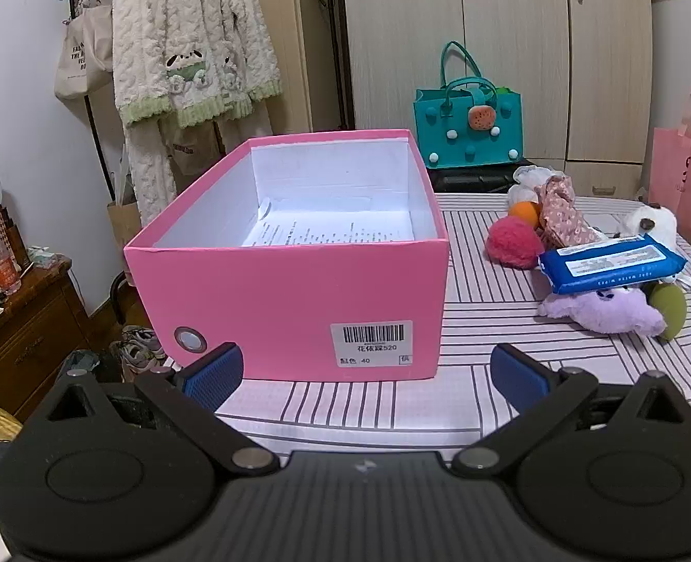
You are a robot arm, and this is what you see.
<question>depth of the point at 114,29
A. 135.0 centimeters
B. 62.5 centimeters</question>
<answer>B. 62.5 centimeters</answer>
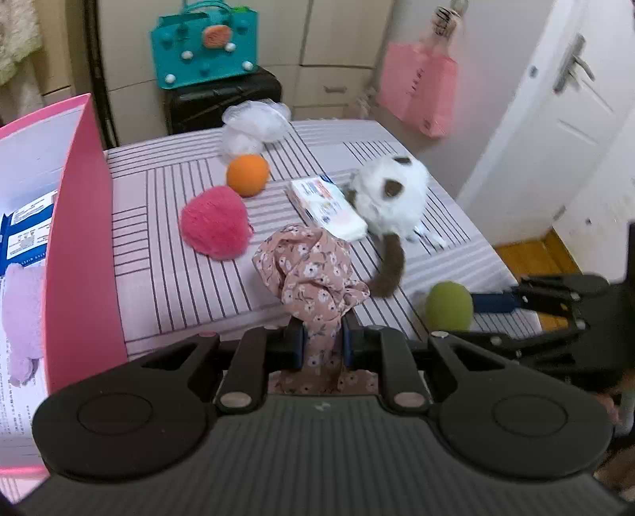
<question>depth of the point at 295,265
A. 13.0 centimeters
B. 24.0 centimeters</question>
<answer>A. 13.0 centimeters</answer>
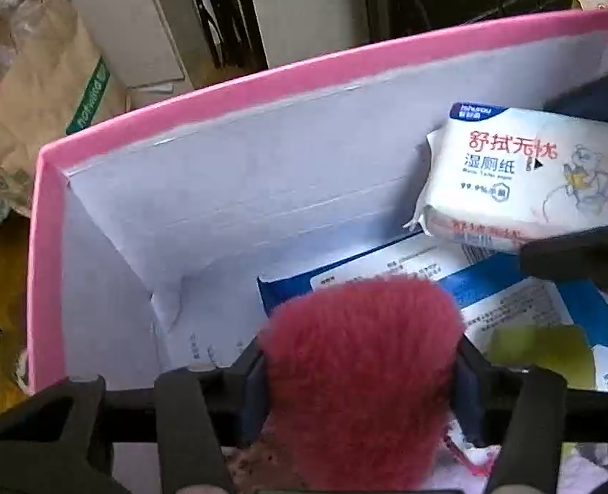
<question>depth of the point at 171,432
A. 5.6 centimeters
B. 8.4 centimeters</question>
<answer>B. 8.4 centimeters</answer>
